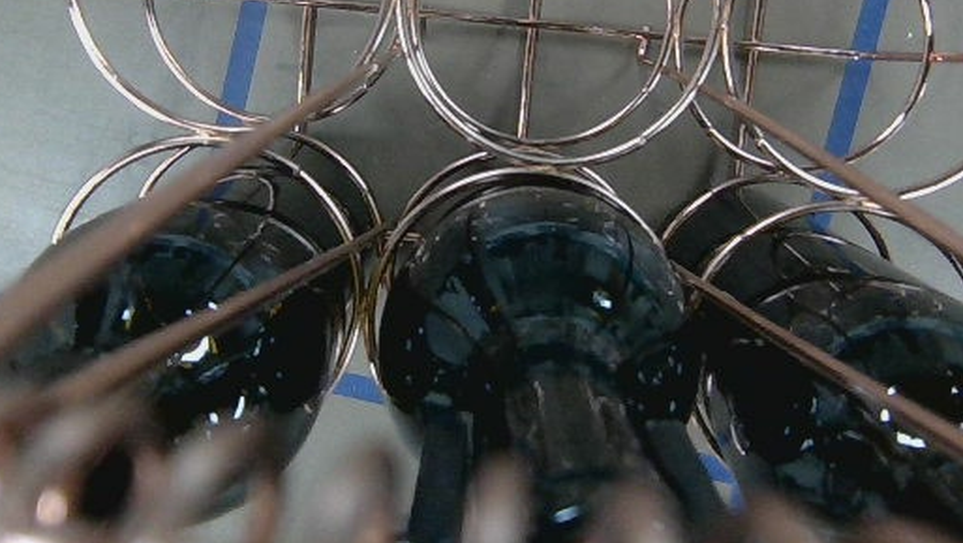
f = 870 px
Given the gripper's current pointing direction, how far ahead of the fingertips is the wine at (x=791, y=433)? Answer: Roughly 1.4 in.
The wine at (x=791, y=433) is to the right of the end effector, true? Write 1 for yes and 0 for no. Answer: 1
